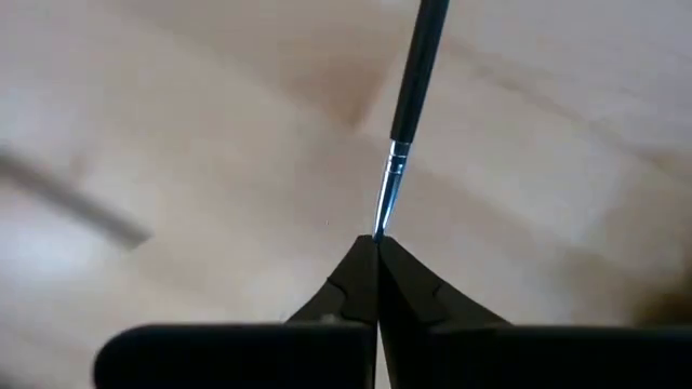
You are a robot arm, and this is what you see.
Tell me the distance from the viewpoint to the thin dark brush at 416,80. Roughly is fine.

8 centimeters.

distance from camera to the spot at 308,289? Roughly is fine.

The spot at 308,289 sits about 20 centimeters away.

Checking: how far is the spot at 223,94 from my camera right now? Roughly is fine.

Roughly 16 centimeters.

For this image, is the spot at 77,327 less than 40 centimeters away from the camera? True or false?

true

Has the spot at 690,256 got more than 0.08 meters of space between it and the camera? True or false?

true

